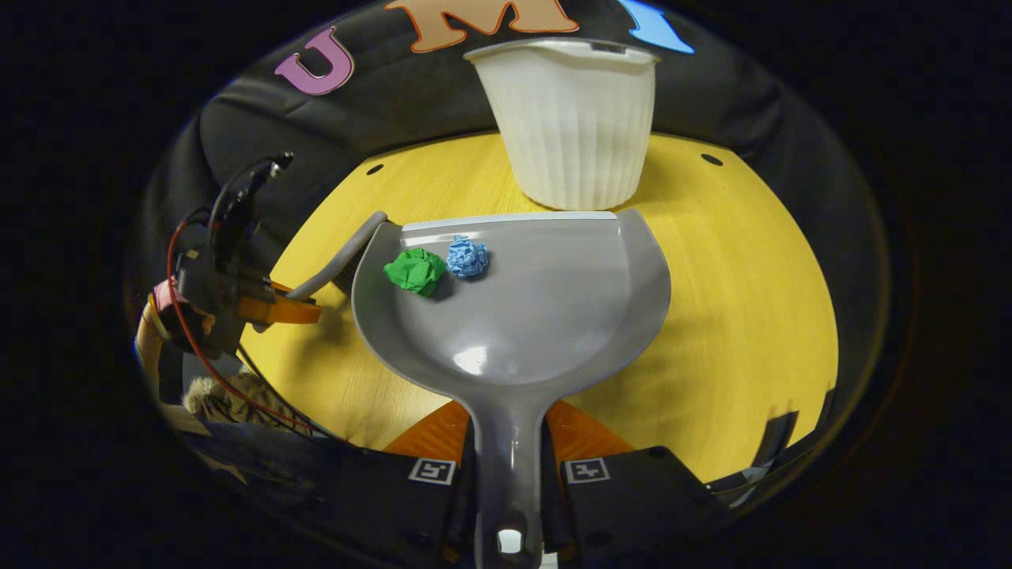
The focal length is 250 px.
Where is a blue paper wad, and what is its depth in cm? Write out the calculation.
Pixel: (467, 258)
Edges: (448, 254), (487, 261)
Size in pixels = √((487 - 448)² + (261 - 254)²) = 40 px
True size ≈ 2.9 cm
Depth = focal length × true size / size in pixels = 250 × 2.9 / 40 = 18.1 cm
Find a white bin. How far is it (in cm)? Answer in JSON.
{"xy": [571, 126], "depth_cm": 16.7}
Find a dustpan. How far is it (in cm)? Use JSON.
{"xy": [522, 308], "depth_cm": 16.4}
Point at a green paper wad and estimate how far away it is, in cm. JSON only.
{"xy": [416, 271], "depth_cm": 17.0}
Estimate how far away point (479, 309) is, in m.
0.17
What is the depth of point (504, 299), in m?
0.17
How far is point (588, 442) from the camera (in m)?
0.09
